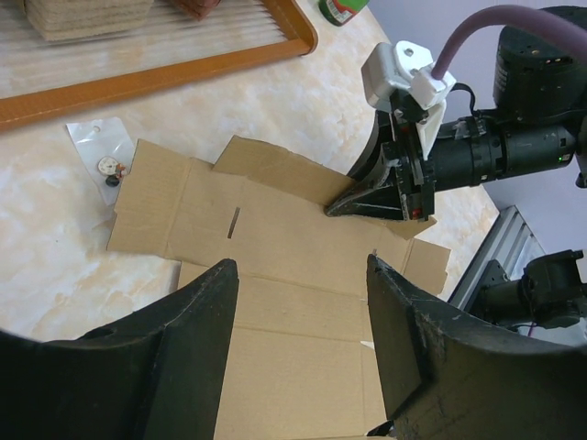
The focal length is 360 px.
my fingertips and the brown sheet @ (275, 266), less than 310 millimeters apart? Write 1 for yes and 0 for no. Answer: 1
